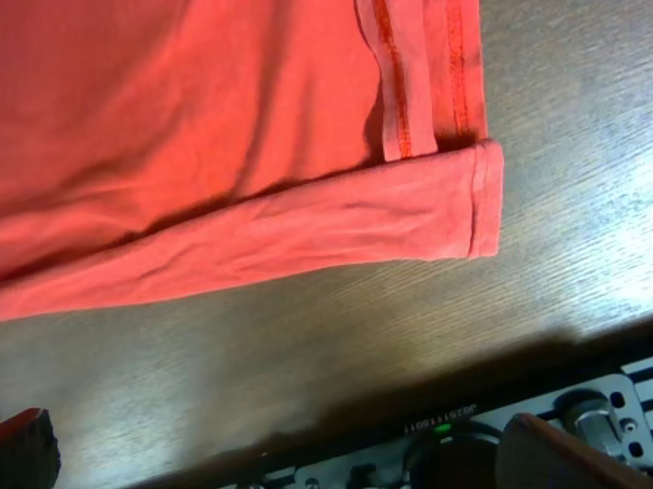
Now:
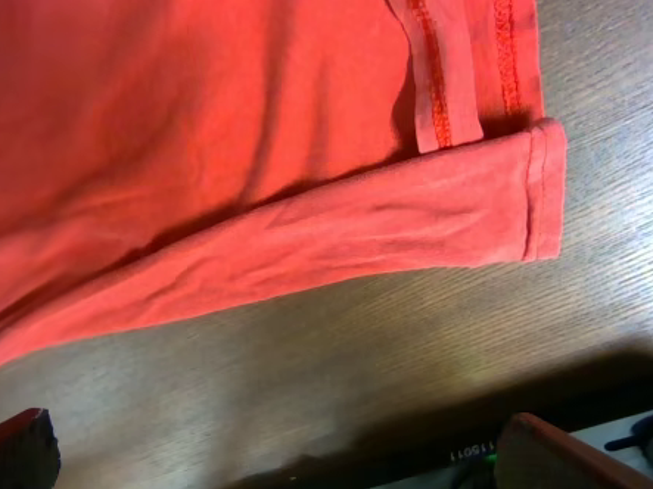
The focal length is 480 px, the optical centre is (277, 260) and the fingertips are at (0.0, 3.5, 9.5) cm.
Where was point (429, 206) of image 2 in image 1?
[392, 207]
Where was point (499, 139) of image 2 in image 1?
[449, 153]
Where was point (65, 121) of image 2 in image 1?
[77, 118]
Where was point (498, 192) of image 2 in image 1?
[449, 197]
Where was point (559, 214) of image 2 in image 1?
[497, 218]
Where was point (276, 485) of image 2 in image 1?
[248, 460]
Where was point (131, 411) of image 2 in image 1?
[117, 388]
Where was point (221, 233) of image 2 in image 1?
[213, 222]
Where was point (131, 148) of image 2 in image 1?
[137, 144]
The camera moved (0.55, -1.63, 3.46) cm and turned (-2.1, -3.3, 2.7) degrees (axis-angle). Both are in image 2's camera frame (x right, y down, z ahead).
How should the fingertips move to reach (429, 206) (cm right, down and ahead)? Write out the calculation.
Match in image 1: (392, 207)
Lens distortion: small
Corrected for the turn = (392, 207) rotated by (2.1, 3.3, -2.7) degrees = (419, 182)
Parallax in y = 182 - 206 = -24 px
Pixels from centre = 182 - 260 = -78 px
Depth = (focal length * move down - pixels from centre * move ahead) / parallax = (480 * (-1.63) - (-78) * 3.46) / (-24) = (-782.4 - (-269.88)) / (-24) = -512.52 / (-24) = 21.4 cm
Right of the camera = (x - centre x) * depth / focal length = (429 - 277) * 21.4 / 480 = 6.8 cm
Down from the camera = (y - centre y) * depth / focal length = (206 - 260) * 21.4 / 480 = -2.4 cm
Offset = (right, down, depth) - fingertips = (6.8, -2.4, 21.4) - (0.0, 3.5, 9.5) = (6.8, -5.9, 11.9) cm
Would closing now pinch that exact spot? no
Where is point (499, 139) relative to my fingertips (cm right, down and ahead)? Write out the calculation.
Match in image 1: (449, 153)
Lens distortion: small
Corrected for the turn = (449, 153) rotated by (2.1, 3.3, -2.7) degrees = (477, 123)
Parallax in x = 477 - 499 = -22 px
Pixels from centre = 477 - 277 = 200 px
Depth = (focal length * move right - pixels from centre * move ahead) / parallax = (480 * 0.55 - 200 * 3.46) / (-22) = (264 - 692) / (-22) = -428 / (-22) = 19.5 cm
Right of the camera = (x - centre x) * depth / focal length = (499 - 277) * 19.5 / 480 = 9.0 cm
Down from the camera = (y - centre y) * depth / focal length = (139 - 260) * 19.5 / 480 = -4.9 cm
Offset = (right, down, depth) - fingertips = (9.0, -4.9, 19.5) - (0.0, 3.5, 9.5) = (9.0, -8.4, 10.0) cm
Would closing now pinch that exact spot? no
